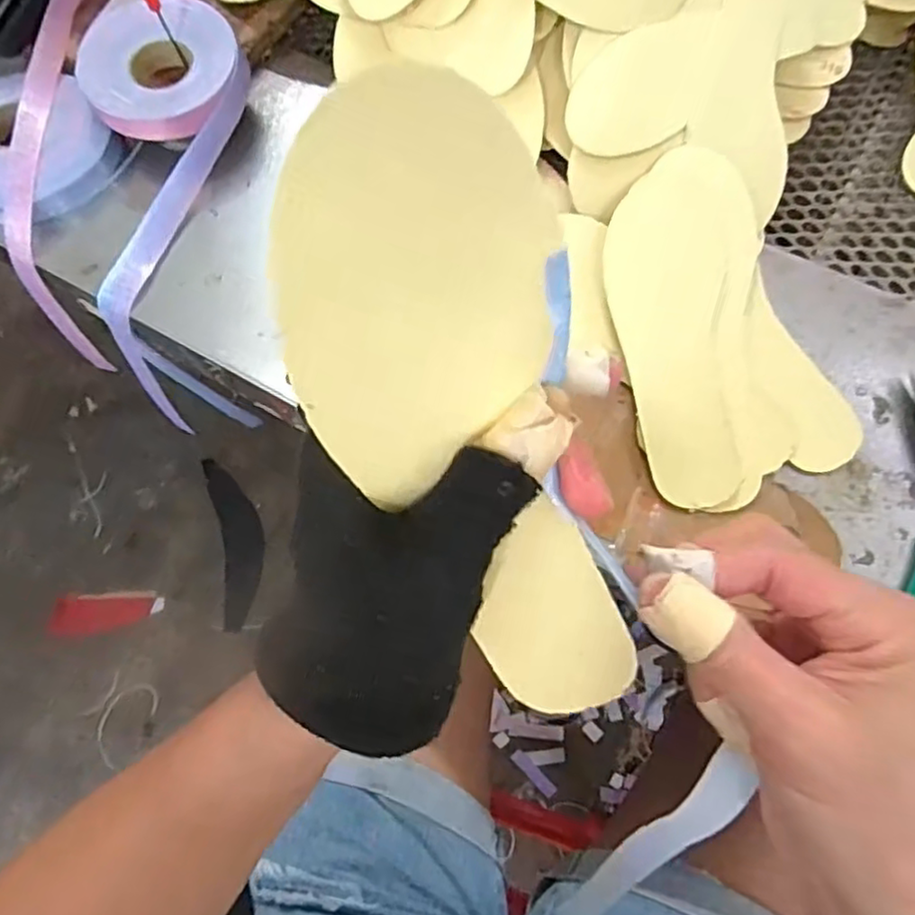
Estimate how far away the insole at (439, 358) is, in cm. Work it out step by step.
Opposite edges: (410, 62), (523, 705)
Real span ≈ 17.0 cm
Apparent span = √((523 - 410)² + (705 - 62)²) = 653 px
Focal length ≈ 660 px
Depth = focal length · real span / apparent span = 660 · 17.0 / 653 = 17.2 cm
